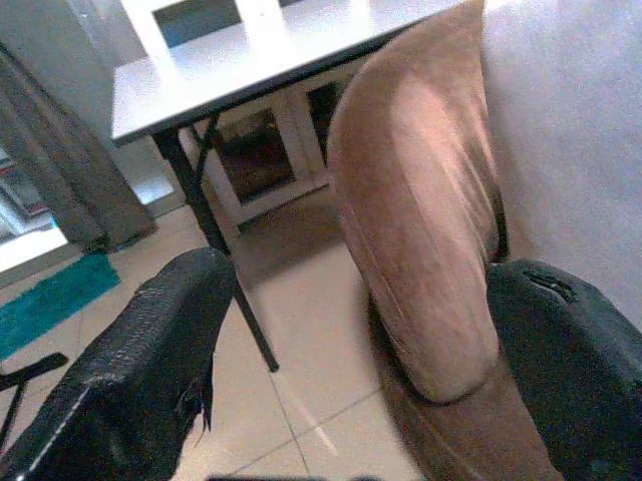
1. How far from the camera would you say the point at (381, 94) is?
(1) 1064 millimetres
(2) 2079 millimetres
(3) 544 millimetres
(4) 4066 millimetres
3
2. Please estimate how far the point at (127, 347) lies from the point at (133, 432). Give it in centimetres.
1.3 centimetres
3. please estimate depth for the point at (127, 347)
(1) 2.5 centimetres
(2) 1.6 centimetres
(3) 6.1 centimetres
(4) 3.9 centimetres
3
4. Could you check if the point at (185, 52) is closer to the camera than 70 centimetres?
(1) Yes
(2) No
2
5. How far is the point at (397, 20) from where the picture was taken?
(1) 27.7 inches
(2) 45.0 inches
1
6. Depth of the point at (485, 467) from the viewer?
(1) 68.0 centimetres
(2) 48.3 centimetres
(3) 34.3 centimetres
2
